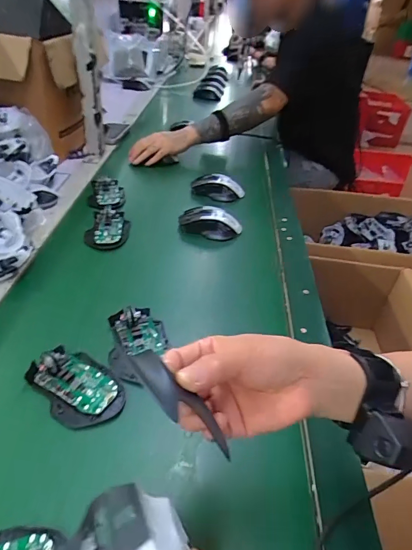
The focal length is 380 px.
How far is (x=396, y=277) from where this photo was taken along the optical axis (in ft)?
2.917

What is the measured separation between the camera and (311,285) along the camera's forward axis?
1.939 feet

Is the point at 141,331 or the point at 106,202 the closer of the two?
the point at 141,331

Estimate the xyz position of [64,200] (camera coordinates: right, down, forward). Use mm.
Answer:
(-288, -151, 777)

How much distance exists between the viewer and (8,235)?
1.902ft

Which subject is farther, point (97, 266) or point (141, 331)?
point (97, 266)

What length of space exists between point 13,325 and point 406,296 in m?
0.828

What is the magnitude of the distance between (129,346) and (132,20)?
1935 millimetres

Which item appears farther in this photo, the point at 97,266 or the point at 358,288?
the point at 358,288

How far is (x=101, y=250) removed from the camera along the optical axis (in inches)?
25.36

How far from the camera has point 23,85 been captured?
79.5 centimetres

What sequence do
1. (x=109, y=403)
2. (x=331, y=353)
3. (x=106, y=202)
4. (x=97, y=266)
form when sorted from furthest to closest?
(x=106, y=202)
(x=97, y=266)
(x=109, y=403)
(x=331, y=353)

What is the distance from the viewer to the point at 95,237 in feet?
2.182

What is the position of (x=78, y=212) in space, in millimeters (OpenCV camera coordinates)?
(-246, -121, 739)

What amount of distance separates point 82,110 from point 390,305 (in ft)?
2.813

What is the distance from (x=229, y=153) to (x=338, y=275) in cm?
44.0

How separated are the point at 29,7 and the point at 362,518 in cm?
104.3

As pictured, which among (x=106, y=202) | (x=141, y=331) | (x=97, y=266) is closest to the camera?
(x=141, y=331)

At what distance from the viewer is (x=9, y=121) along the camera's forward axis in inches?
30.48

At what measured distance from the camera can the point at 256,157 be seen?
1117 millimetres

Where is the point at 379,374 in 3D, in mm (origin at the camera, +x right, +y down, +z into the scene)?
(135, 78, 301)

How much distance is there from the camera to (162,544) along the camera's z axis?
24.2cm

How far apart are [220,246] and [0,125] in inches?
20.39
